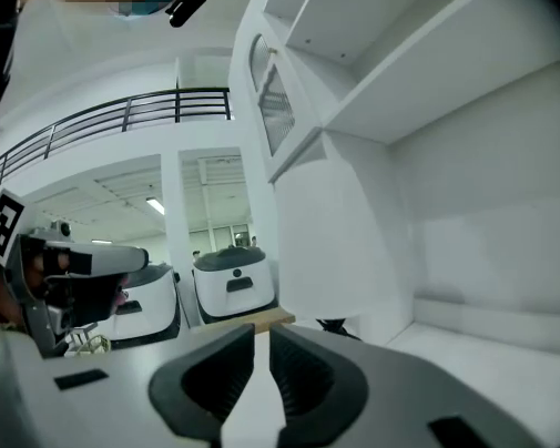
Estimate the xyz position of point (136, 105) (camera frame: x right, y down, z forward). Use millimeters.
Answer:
(-2107, -1919, 1750)

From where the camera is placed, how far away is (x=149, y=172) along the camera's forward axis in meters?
2.221

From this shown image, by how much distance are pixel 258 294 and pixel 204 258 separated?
428mm

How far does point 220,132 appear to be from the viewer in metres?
1.982

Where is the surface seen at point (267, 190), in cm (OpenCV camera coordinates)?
(-9.6, -27.7, 135.6)

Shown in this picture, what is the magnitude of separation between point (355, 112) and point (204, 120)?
103.09 inches

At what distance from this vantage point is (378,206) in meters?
0.351

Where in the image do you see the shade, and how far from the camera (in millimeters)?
(324, 241), 174 millimeters

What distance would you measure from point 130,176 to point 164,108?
1256 mm

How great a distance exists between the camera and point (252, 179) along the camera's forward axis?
1.705 metres

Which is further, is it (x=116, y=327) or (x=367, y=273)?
(x=116, y=327)

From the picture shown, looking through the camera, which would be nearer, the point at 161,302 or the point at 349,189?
the point at 349,189

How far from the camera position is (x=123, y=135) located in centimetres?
147.6

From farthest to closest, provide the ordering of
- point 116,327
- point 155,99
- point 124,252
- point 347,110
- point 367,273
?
point 155,99
point 116,327
point 347,110
point 367,273
point 124,252

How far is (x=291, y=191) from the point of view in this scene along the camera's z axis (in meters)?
0.204

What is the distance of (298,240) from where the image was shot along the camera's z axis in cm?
18.9

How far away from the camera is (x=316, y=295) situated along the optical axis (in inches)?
6.48

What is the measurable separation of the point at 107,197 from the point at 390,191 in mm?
4072
